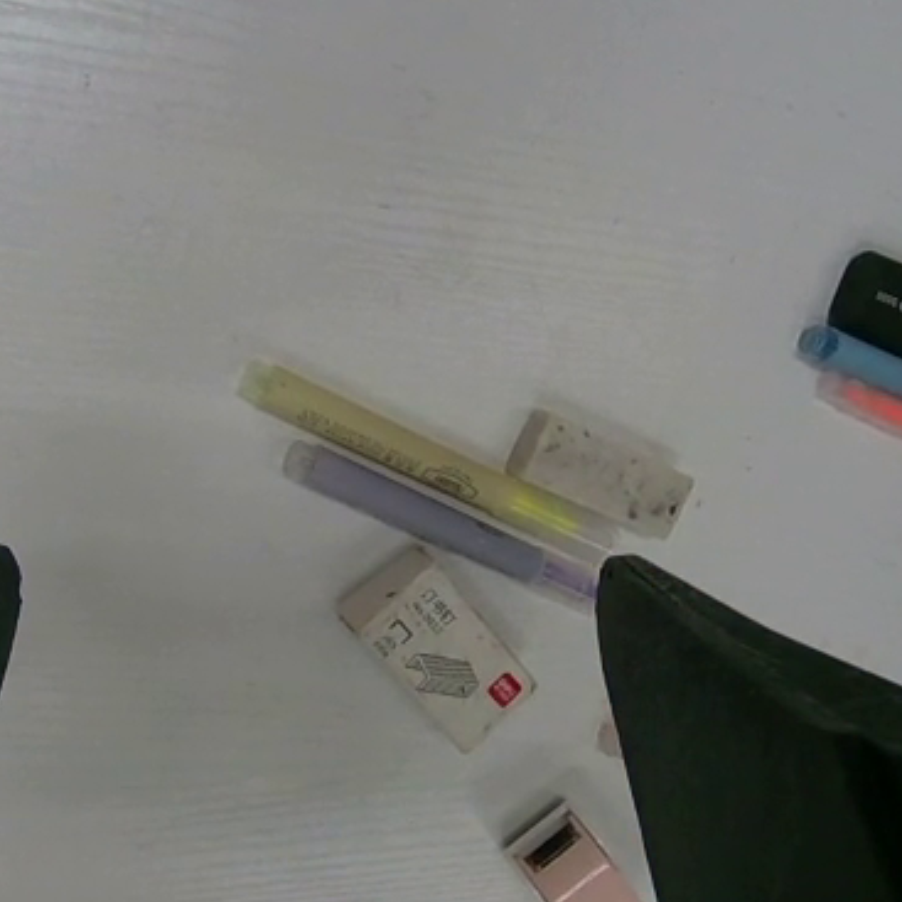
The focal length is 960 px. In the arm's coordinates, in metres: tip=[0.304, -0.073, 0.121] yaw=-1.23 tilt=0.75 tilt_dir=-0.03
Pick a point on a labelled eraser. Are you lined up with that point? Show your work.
Labelled eraser: at (568, 458)
Where the gripper would land, going straight down: (188, 448)
Error right in the picture ≈ 0.103 m
Error up in the picture ≈ -0.006 m
Picture right, in the arm's axes = (cos(yaw), sin(yaw)) = (cos(-1.23), sin(-1.23)) = (0.334, -0.942)
Picture up, in the arm's axes = (-sin(yaw), cos(yaw)) = (0.942, 0.334)
Move = error right · picture right + error up · picture up = 0.103 · (0.334, -0.942) + (-0.006) · (0.942, 0.334) = (0.029, -0.099) m
New position = tip + move = (0.304, -0.073) + (0.029, -0.099) = (0.333, -0.172) m
Distance to move = √(0.029² + (-0.099)²) = 0.103 m
Lined up (within 0.02 m)? 0.103 ≥ 0.02, so no
